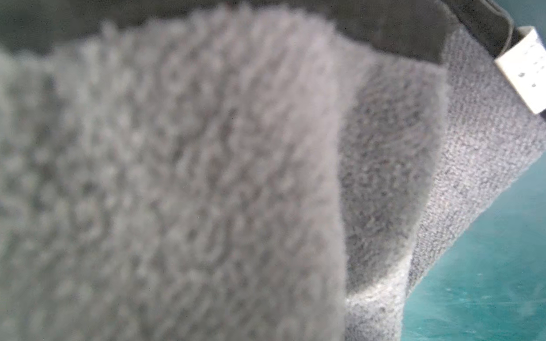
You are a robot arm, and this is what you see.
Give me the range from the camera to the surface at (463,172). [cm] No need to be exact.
Roughly 12 centimeters
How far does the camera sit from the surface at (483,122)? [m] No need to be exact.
Roughly 0.12 meters
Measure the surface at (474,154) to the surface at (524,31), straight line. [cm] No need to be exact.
Roughly 4 centimeters
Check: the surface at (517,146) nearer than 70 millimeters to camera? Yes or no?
No
